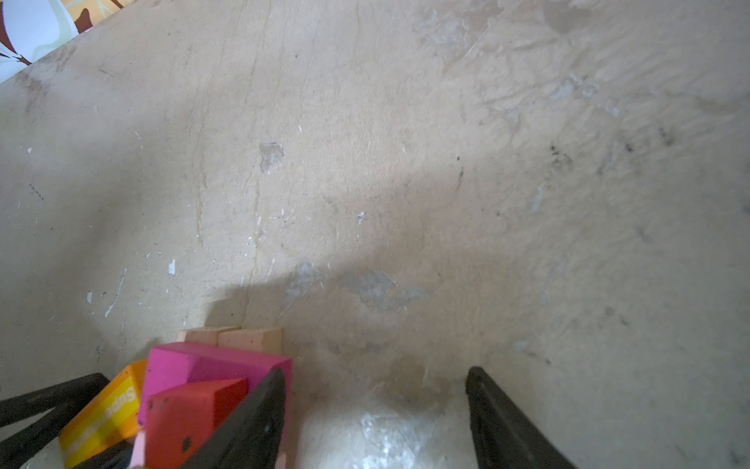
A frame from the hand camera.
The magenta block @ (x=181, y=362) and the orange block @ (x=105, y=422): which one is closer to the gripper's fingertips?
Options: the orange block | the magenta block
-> the magenta block
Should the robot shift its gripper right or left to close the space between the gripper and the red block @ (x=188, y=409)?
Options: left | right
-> left
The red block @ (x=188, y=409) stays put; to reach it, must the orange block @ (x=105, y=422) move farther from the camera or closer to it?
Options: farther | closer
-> closer
